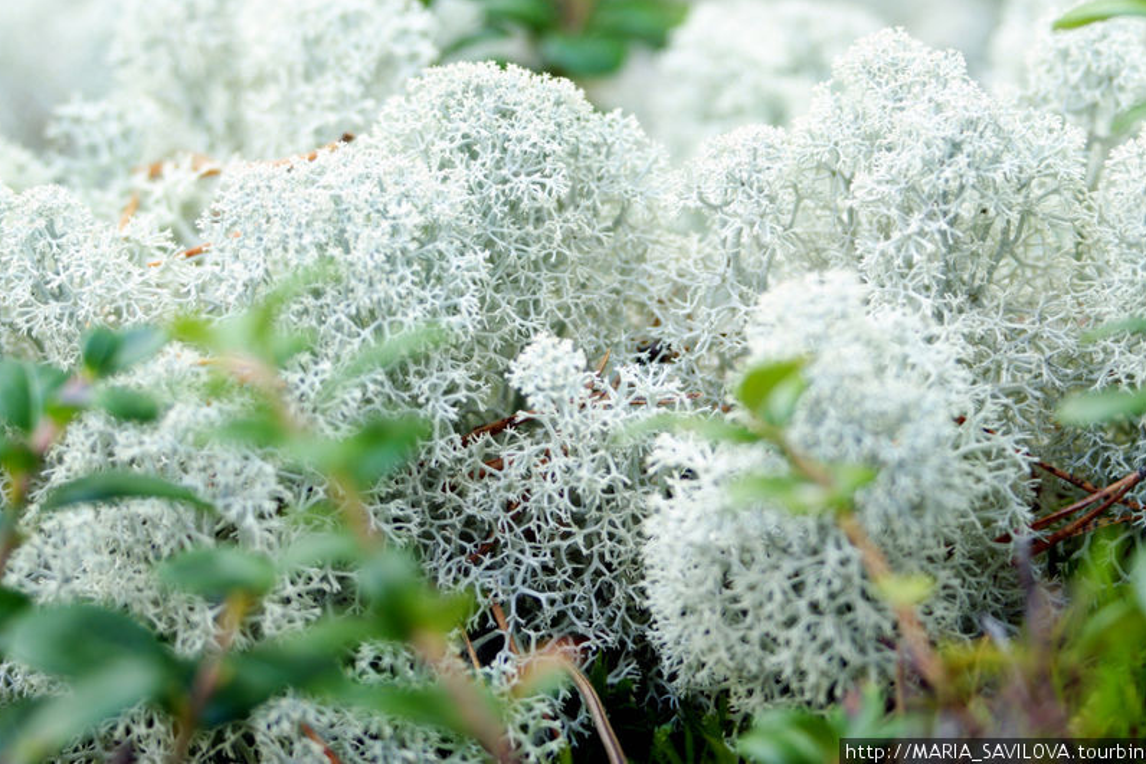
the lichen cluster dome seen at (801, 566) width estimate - 5.5 cm
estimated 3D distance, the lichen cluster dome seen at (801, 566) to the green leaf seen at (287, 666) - 7.5 cm
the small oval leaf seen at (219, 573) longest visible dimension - 1.4 cm
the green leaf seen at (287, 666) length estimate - 2.4 cm
